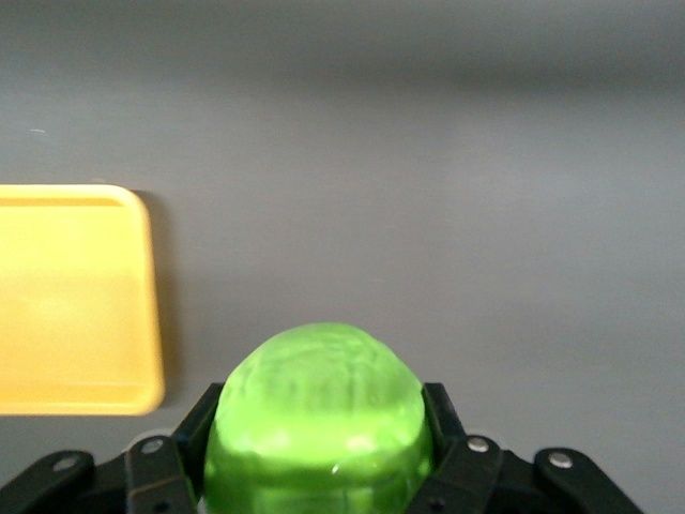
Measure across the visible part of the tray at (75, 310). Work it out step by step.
Actual size ≈ 26.2 cm
Edge pixels: (82, 185), (82, 414)
Size in the image = 414 − 185 = 229 px
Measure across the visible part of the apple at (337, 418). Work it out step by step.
Actual size ≈ 6.1 cm
Edge pixels: (214, 418), (426, 418)
Size in the image = 426 − 214 = 212 px
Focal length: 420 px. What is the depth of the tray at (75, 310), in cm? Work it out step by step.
Depth = focal length × actual size ÷ size in the image = 420 × 26.2 ÷ 229 = 48.1 cm
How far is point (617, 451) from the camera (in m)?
0.510
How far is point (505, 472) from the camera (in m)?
0.101
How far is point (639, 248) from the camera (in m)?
0.469
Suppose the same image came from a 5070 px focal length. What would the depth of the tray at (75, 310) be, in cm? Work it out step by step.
Depth = focal length × actual size ÷ size in the image = 5070 × 26.2 ÷ 229 = 580.1 cm
